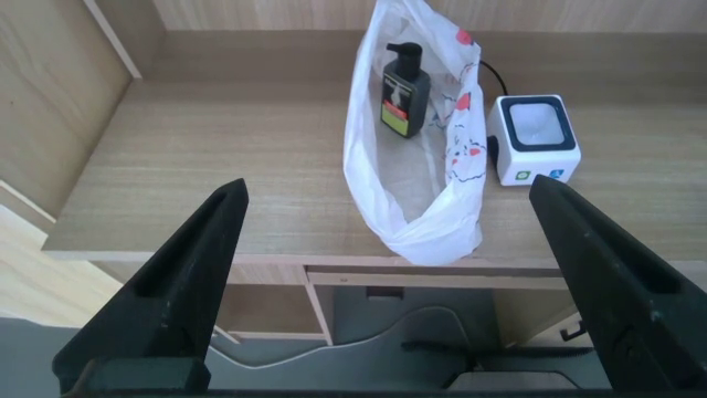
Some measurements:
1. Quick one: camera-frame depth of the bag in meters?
0.506 m
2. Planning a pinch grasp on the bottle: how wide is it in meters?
0.062 m
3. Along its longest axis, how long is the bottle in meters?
0.132 m
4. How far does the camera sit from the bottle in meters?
0.469 m
